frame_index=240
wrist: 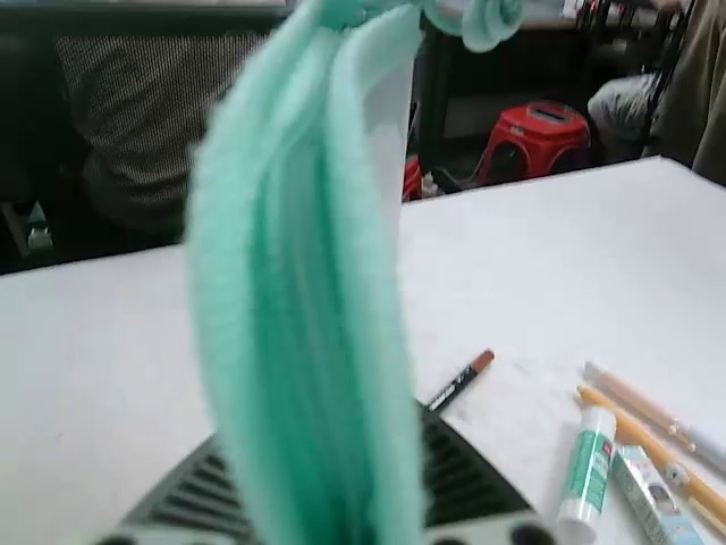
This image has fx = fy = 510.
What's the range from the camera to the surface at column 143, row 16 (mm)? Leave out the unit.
435
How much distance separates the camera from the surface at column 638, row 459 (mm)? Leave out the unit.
282
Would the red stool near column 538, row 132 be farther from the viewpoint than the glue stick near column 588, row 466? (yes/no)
Yes
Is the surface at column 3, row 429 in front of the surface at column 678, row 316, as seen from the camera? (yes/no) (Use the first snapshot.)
Yes
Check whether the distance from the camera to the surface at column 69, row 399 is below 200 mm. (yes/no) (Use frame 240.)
No
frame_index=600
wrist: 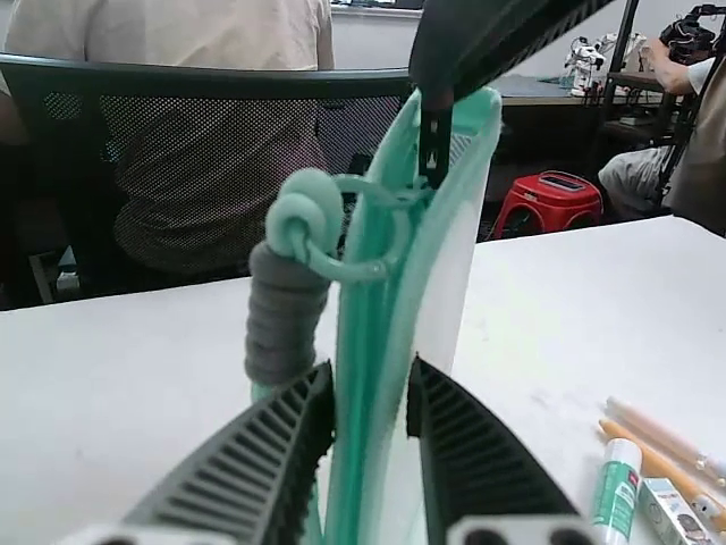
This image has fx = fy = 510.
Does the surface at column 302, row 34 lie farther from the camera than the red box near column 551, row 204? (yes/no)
No
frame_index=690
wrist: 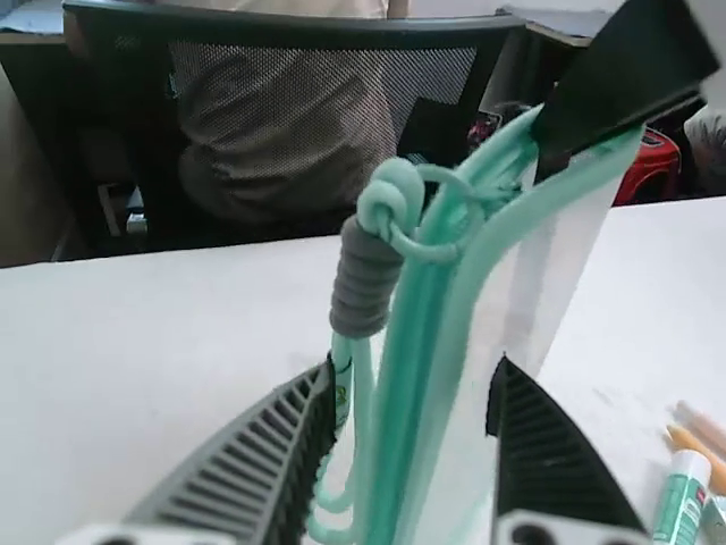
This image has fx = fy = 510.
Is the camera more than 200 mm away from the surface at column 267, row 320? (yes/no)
Yes
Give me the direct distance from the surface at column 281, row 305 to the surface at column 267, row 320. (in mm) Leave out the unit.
20
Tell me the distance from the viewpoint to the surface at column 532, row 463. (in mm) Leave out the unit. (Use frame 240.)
297
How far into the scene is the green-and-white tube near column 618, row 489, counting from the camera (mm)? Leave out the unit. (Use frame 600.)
273
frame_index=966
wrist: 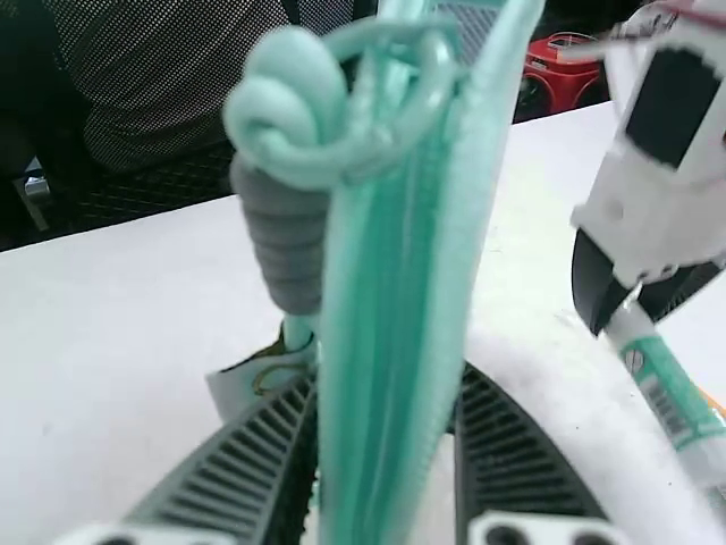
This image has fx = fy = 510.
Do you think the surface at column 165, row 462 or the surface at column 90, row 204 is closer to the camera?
surface at column 165, row 462
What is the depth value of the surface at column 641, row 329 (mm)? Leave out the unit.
207
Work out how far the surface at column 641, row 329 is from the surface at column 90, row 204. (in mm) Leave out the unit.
658
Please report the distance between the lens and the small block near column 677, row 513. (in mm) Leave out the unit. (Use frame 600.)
261
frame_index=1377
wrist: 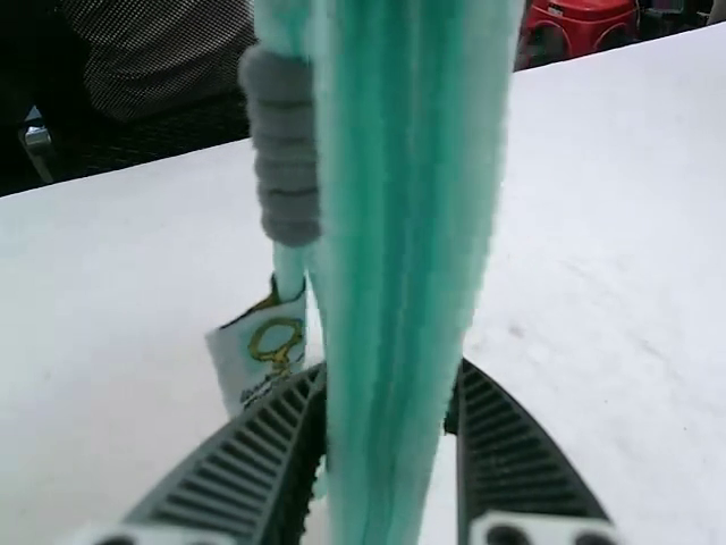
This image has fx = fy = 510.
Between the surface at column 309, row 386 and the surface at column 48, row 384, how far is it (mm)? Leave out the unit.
210
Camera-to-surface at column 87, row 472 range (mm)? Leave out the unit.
228
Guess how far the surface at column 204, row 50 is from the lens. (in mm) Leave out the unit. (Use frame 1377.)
684
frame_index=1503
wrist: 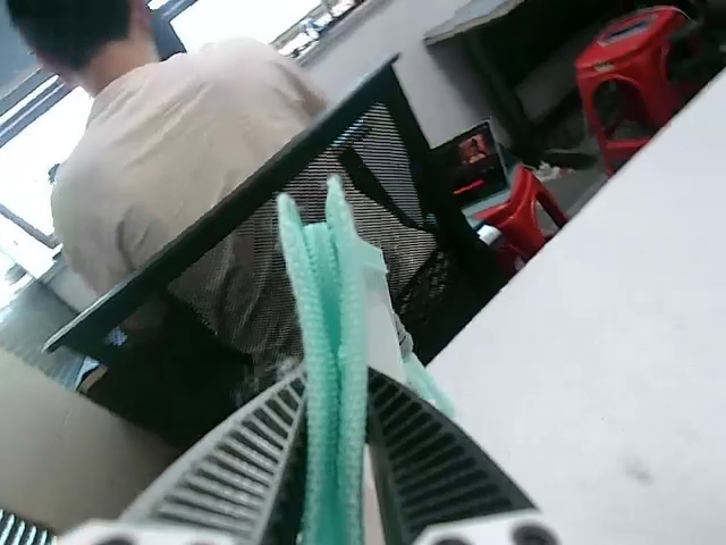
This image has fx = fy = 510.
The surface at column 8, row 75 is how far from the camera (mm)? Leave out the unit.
1629
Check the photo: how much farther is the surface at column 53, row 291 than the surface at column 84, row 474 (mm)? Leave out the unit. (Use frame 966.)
102
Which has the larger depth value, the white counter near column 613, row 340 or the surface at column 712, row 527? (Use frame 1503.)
white counter near column 613, row 340
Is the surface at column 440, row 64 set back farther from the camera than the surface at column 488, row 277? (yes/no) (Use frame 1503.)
Yes
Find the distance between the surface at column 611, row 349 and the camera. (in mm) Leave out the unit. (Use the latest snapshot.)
362
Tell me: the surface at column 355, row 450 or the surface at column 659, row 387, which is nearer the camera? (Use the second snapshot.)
surface at column 355, row 450
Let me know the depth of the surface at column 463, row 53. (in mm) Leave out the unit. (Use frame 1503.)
2125
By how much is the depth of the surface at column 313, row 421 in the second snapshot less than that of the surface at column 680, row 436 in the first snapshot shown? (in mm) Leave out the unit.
198
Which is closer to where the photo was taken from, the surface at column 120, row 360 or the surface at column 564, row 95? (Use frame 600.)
surface at column 120, row 360
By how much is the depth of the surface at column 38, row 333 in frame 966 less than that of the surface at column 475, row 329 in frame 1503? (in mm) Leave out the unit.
154
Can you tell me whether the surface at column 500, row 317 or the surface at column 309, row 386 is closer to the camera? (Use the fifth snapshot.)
surface at column 309, row 386
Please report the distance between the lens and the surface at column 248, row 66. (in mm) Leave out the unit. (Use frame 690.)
678
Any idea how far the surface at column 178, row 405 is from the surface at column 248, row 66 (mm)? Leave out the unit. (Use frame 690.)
503
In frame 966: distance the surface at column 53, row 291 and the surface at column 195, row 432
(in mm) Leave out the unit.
168
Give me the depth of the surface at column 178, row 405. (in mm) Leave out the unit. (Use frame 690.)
323
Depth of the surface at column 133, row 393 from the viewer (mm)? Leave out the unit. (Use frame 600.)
352
